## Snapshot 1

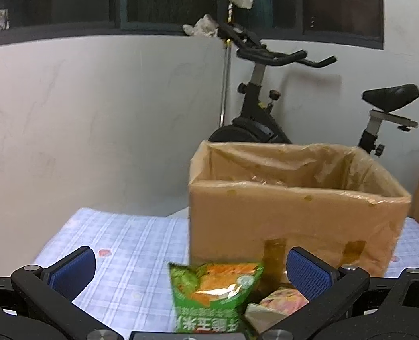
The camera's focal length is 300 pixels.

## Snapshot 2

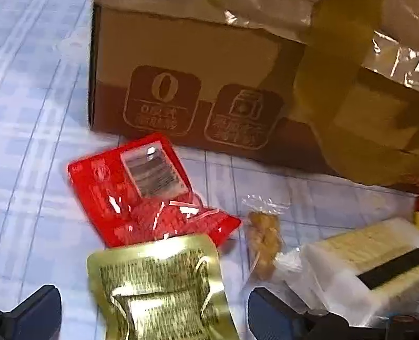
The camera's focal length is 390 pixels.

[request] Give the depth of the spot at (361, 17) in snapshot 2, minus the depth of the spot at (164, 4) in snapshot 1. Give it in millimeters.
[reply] -1348 mm
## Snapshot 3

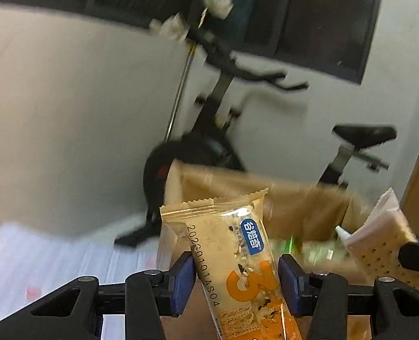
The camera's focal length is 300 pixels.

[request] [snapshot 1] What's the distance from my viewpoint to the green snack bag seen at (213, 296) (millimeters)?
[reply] 341 mm
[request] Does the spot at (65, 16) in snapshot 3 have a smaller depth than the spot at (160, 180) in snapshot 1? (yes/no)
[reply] yes
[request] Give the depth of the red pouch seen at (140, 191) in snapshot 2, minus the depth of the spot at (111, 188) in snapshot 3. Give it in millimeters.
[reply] -1234 mm
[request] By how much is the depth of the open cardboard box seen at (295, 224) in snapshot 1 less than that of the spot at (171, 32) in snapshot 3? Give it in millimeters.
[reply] 1157 mm
